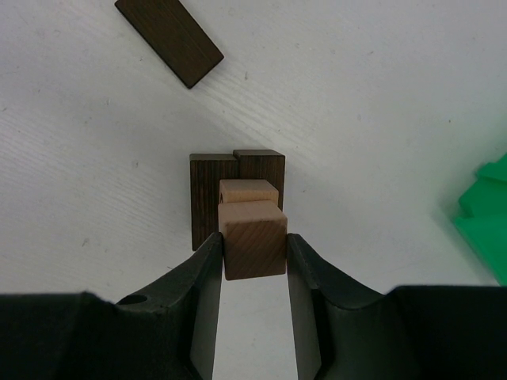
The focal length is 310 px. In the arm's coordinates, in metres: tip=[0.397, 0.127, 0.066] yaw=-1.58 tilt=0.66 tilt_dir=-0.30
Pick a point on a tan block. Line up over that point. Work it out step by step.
Tan block: pixel (252, 234)
Going straight down, the gripper lands at: (256, 232)
Offset right in the image ≈ -0.005 m
Offset up in the image ≈ 0.003 m
Image right, in the arm's axes = (cos(yaw), sin(yaw)) = (cos(-1.58), sin(-1.58)) = (-0.009, -1.000)
Image up, in the arm's axes = (-sin(yaw), cos(yaw)) = (1.000, -0.009)
Move = offset right × image right + offset up × image up = -0.005 × (-0.009, -1.000) + 0.003 × (1.000, -0.009) = (0.003, 0.005) m
Goal = tip + move = (0.397, 0.127) + (0.003, 0.005) = (0.400, 0.132) m
Length of the move = √(0.003² + 0.005²) = 0.006 m
Lined up before moving (within 0.02 m)? 0.006 < 0.02, so yes
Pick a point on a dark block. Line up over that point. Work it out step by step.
Dark block: pixel (208, 190)
Going straight down, the gripper lands at: (256, 232)
Offset right in the image ≈ -0.020 m
Offset up in the image ≈ 0.010 m
Image right, in the arm's axes = (cos(yaw), sin(yaw)) = (cos(-1.58), sin(-1.58)) = (-0.009, -1.000)
Image up, in the arm's axes = (-sin(yaw), cos(yaw)) = (1.000, -0.009)
Move = offset right × image right + offset up × image up = -0.020 × (-0.009, -1.000) + 0.010 × (1.000, -0.009) = (0.010, 0.020) m
Goal = tip + move = (0.397, 0.127) + (0.010, 0.020) = (0.407, 0.147) m
Length of the move = √(0.010² + 0.020²) = 0.022 m
Lined up before moving (within 0.02 m)? 0.022 ≥ 0.02, so no
